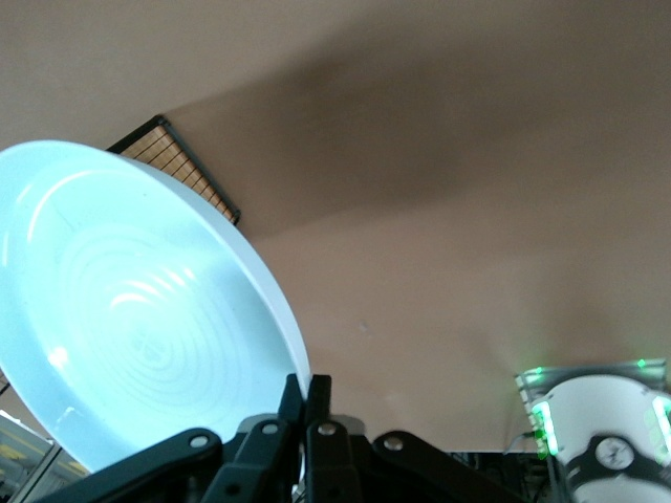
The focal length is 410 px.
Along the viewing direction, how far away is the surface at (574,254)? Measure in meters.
0.472
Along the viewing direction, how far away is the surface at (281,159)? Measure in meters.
0.476
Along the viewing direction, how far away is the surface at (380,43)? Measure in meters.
0.369
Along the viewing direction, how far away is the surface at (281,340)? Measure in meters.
0.156
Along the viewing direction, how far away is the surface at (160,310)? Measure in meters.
0.175
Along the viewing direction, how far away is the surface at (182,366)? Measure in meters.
0.184
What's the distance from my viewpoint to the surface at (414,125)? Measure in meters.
0.413
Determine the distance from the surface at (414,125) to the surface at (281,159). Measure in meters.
0.159
